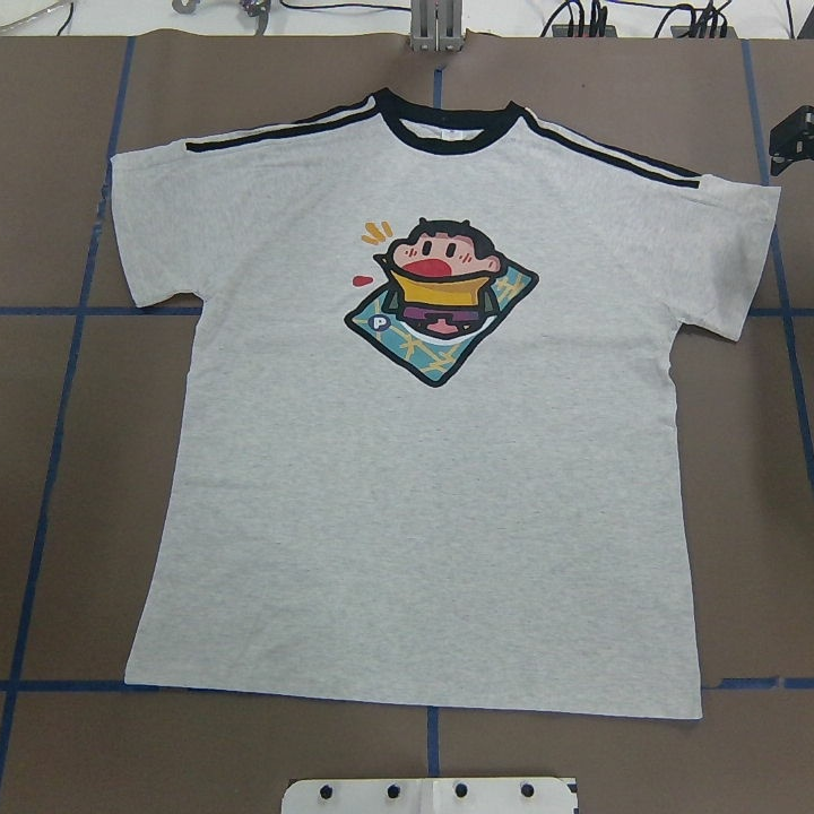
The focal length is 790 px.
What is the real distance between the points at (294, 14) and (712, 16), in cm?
61.7
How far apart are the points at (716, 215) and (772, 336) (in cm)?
16.3
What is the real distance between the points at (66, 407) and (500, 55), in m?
0.687
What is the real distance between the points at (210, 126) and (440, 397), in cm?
46.4
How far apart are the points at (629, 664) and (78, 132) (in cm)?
89.2
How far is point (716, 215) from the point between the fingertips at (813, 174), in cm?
11.3
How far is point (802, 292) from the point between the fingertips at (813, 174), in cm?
13.0
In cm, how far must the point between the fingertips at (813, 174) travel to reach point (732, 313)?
17.4
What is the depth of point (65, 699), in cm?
74.7
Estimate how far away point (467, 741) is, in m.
0.739
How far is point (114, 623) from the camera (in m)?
0.772
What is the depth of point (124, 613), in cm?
77.6
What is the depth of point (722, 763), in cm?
73.5
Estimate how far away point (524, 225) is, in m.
0.938
